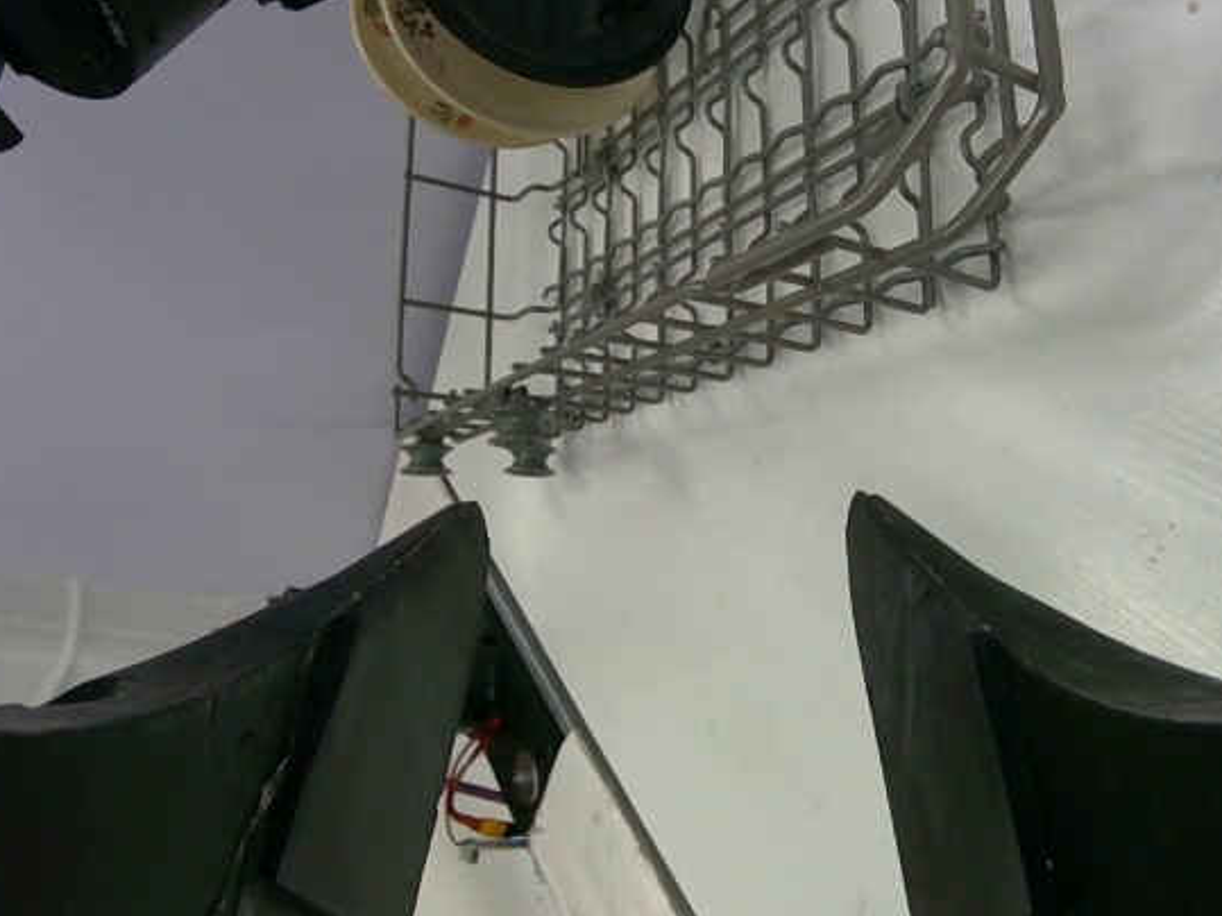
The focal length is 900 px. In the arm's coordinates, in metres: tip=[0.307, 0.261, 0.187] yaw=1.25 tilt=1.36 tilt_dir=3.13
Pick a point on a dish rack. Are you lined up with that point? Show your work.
Dish rack: at (826, 153)
Going straight down, the gripper lands at: (1178, 575)
Offset right in the image ≈ -0.104 m
Offset up in the image ≈ 0.181 m
Image right, in the arm's axes = (cos(yaw), sin(yaw)) = (cos(1.25), sin(1.25)) = (0.315, 0.949)
Image up, in the arm's axes = (-sin(yaw), cos(yaw)) = (-0.949, 0.315)
Move = offset right * image right + offset up * image up = -0.104 * (0.315, 0.949) + 0.181 * (-0.949, 0.315) = (-0.205, -0.042) m
Goal = tip + move = (0.307, 0.261) + (-0.205, -0.042) = (0.102, 0.219) m
Distance to move = sqrt((-0.205)^2 + (-0.042)^2) = 0.209 m
Lined up (within 0.02 m)? 0.209 >= 0.02, so no
